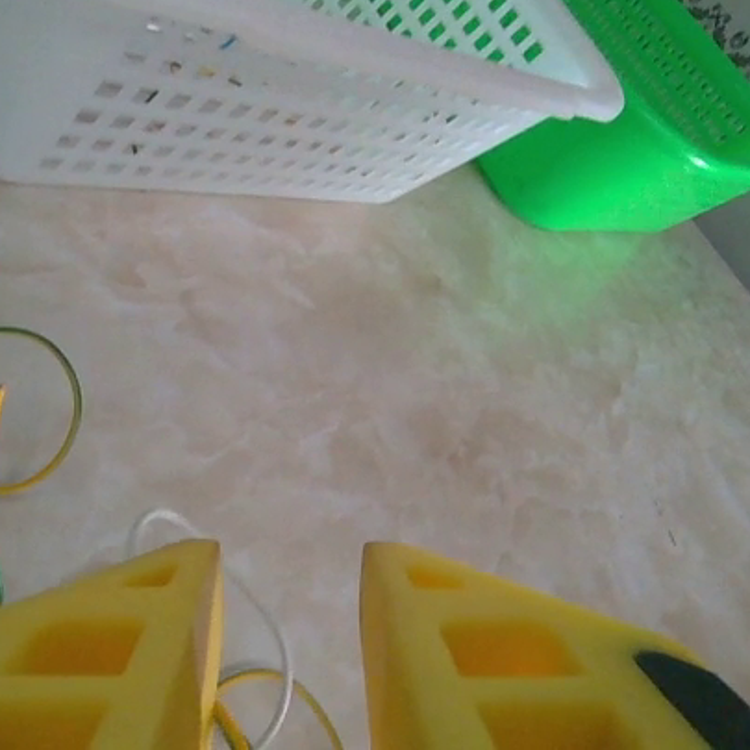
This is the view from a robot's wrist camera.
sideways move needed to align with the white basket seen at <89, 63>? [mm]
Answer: Left by 48 millimetres
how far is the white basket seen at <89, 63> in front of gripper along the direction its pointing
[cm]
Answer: Approximately 11.2 centimetres
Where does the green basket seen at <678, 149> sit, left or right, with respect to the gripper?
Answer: Right
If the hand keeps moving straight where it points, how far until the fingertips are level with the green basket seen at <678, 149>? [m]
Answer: Approximately 0.261 metres
